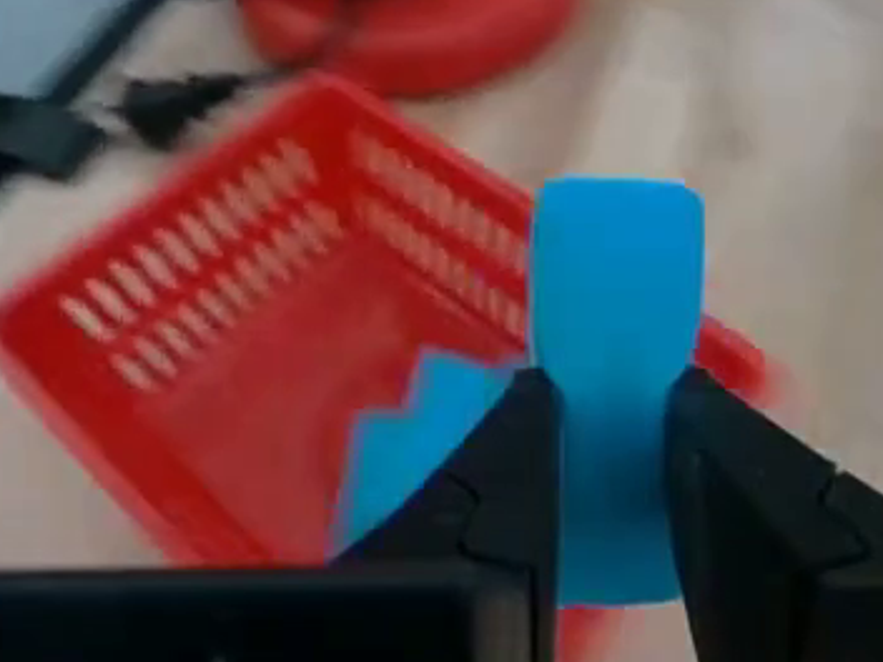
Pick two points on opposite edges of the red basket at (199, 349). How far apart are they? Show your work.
Actual size ≈ 11.1 cm
Edges: (103, 482), (461, 156)
Size in pixels = sqrt((461 - 103)^2 + (482 - 156)^2) = 484 px
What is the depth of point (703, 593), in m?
0.08
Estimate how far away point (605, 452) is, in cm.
9.5
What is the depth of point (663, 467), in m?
0.10
